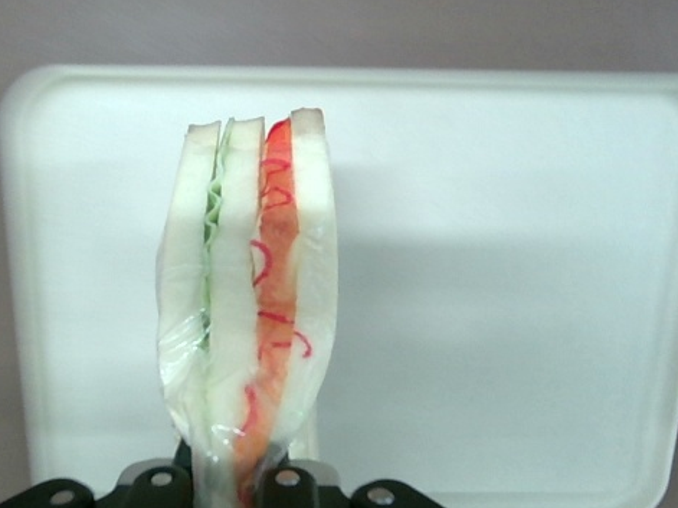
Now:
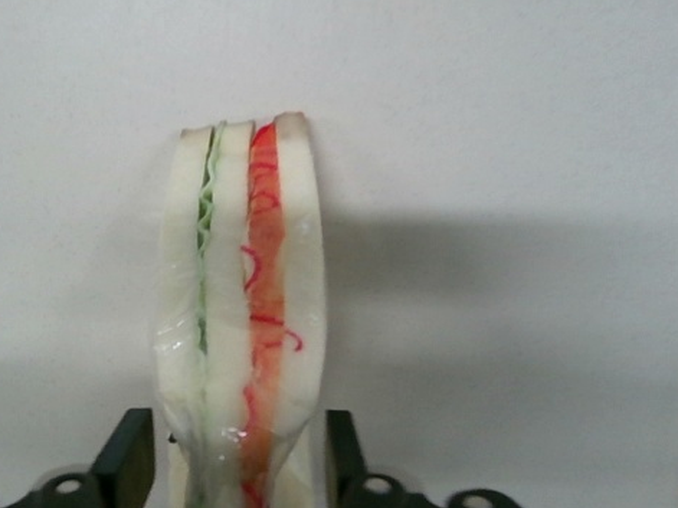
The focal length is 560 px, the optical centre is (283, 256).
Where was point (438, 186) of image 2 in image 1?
[469, 254]
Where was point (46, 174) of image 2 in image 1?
hidden
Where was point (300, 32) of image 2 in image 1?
[379, 156]
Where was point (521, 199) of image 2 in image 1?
[524, 261]
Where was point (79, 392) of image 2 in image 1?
hidden
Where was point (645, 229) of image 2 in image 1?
[605, 279]
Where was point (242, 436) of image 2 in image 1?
moved
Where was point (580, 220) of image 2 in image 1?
[563, 274]
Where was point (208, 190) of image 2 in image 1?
moved
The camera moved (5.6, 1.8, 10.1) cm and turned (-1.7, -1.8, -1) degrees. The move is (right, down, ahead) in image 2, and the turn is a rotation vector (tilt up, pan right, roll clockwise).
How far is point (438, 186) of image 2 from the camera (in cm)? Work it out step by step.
Match in image 1: (469, 254)
Lens distortion: small
Corrected for the turn = (469, 254) rotated by (1.7, 1.8, 1) degrees = (489, 241)
Parallax in y = 241 - 186 = 55 px
Pixels from centre = 241 - 256 = -15 px
Depth = (focal length · move down - pixels from centre · move ahead) / parallax = (560 · 1.8 - (-15) · 10.1) / 55 = (1008 - (-151.5)) / 55 = 1159.5 / 55 = 21.1 cm
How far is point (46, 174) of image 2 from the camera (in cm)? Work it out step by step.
Match in image 1: hidden, so can't triangulate
Depth ≈ 21.1 cm
